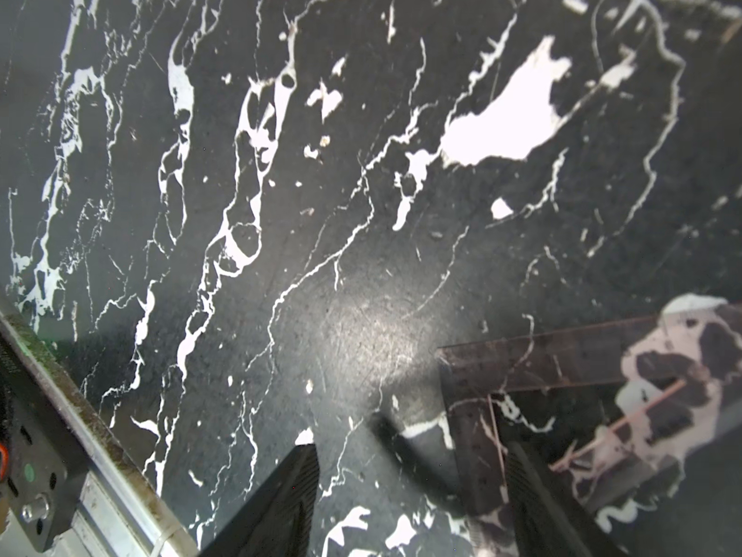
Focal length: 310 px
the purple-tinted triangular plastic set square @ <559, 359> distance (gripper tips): 52 mm
